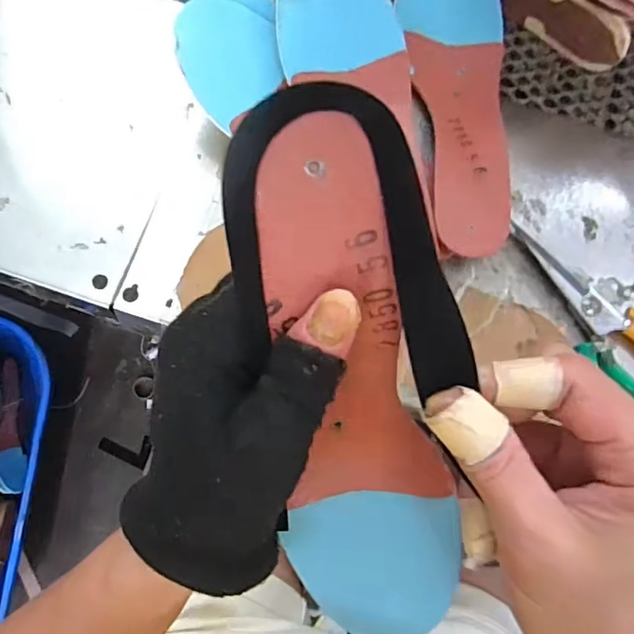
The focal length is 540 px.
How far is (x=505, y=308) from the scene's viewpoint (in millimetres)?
370

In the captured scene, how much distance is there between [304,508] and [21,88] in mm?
357

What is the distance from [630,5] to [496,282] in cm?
19.2

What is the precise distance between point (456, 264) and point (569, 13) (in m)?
0.222

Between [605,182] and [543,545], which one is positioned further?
[605,182]

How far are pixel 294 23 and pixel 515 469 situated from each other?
307mm

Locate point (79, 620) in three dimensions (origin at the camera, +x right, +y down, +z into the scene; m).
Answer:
(-0.096, 0.123, 0.203)

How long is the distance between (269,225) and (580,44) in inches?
15.61

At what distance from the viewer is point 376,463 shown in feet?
0.732

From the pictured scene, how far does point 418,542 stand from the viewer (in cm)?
22.6

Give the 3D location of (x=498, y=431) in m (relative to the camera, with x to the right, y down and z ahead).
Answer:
(0.056, 0.036, 0.174)

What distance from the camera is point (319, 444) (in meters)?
0.221

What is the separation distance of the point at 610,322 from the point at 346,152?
286 millimetres

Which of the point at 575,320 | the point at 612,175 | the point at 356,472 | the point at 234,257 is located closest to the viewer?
the point at 234,257

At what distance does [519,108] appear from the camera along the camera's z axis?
438 mm

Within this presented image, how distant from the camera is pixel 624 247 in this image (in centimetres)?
39.4

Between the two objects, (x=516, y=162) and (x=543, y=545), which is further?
(x=516, y=162)

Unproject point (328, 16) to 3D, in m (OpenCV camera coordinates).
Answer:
(0.005, -0.189, 0.358)

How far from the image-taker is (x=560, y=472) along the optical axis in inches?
7.65

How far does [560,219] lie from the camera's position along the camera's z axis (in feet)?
1.294

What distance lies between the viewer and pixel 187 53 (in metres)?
0.347

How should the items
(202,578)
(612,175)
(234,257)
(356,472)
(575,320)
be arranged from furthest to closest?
1. (612,175)
2. (575,320)
3. (356,472)
4. (202,578)
5. (234,257)

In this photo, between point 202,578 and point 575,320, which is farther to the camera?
point 575,320
